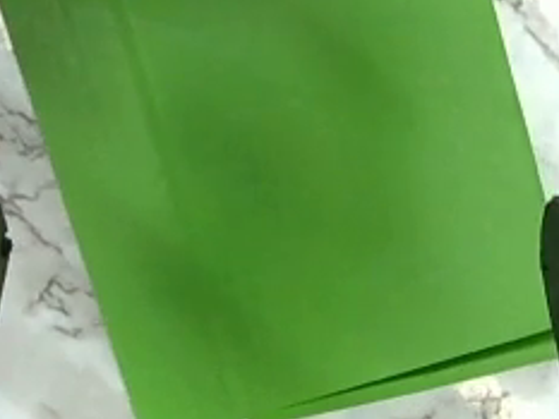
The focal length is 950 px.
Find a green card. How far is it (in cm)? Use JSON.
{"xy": [277, 99], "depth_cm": 21.2}
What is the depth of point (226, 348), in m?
0.215
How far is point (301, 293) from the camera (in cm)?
21.8
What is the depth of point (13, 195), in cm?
24.7
